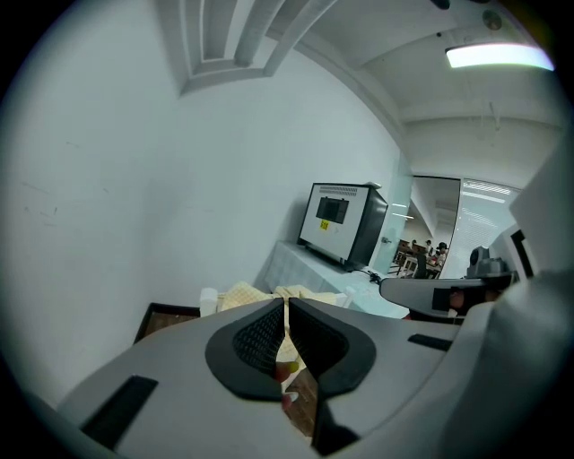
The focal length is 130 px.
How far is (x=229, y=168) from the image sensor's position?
0.793m

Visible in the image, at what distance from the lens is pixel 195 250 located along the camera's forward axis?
819 mm

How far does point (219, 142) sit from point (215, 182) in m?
0.265

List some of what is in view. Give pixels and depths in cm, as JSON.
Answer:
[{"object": "garment", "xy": [244, 295], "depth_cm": 19.3}]

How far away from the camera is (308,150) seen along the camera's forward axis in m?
0.980

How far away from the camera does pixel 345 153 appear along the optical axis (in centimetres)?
114.3

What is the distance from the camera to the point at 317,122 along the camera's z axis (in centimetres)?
95.4

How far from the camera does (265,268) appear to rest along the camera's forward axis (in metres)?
1.065

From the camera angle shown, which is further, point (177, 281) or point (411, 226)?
point (411, 226)

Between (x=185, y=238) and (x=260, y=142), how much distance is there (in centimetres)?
81.8

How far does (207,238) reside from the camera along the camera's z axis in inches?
32.99

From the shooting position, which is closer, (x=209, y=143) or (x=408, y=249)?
(x=209, y=143)

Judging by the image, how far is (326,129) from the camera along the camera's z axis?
0.999 metres

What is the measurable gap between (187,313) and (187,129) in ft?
4.395

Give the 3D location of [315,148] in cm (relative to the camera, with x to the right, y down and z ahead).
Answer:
(23.4, -68.0, 100.1)

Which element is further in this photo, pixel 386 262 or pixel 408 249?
pixel 408 249

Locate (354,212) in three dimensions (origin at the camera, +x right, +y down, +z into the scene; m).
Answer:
(0.357, -0.094, 0.664)

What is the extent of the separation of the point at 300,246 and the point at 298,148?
76.3cm
